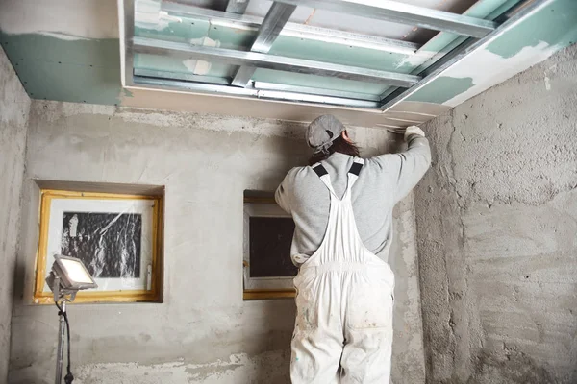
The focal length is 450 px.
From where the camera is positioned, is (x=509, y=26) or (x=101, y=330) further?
(x=101, y=330)

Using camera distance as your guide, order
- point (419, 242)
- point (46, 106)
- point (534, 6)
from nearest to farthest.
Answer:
point (534, 6), point (46, 106), point (419, 242)

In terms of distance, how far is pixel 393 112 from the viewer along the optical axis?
8.09ft

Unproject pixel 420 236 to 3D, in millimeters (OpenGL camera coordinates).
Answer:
(784, -265, -2641)

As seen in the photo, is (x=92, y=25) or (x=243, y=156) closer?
(x=92, y=25)

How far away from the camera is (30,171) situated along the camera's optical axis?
2.15 m

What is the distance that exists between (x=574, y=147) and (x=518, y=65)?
44cm

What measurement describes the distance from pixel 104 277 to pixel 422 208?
1.83 meters

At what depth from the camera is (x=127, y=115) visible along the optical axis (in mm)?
2357

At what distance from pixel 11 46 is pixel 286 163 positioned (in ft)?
4.64

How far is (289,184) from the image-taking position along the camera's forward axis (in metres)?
2.00

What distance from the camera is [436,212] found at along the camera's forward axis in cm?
252

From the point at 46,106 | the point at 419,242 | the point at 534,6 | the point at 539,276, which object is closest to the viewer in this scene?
the point at 534,6

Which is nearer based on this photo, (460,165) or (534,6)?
(534,6)

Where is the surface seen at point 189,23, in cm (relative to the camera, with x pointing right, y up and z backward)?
(-36, 61, -161)

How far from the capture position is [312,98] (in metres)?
2.23

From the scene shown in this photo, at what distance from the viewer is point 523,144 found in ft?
6.56

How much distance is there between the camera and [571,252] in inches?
69.5

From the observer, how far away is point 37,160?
2172mm

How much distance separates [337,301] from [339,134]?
2.61ft

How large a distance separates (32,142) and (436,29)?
6.27 ft

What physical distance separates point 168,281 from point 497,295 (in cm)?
159

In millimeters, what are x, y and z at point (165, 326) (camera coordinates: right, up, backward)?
(-604, -666, -2195)
